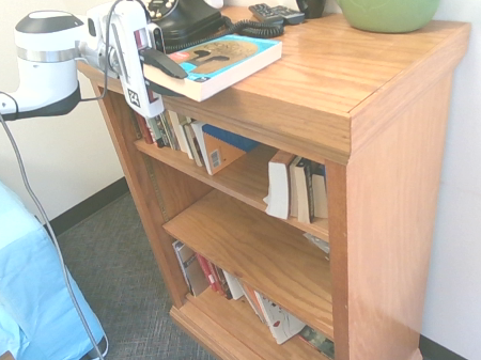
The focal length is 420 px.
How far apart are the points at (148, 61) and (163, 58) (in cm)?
2.9
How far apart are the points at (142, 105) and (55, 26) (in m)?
0.189
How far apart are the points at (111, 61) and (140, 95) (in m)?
0.073
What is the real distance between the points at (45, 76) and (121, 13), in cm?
19.0
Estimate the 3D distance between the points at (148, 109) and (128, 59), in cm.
9.3
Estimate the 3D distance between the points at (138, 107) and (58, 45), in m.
0.164
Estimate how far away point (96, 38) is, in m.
0.698
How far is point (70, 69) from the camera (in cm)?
73.6
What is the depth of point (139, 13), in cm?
64.6
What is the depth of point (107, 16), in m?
0.660
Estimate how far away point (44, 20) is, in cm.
68.8
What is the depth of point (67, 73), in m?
0.734
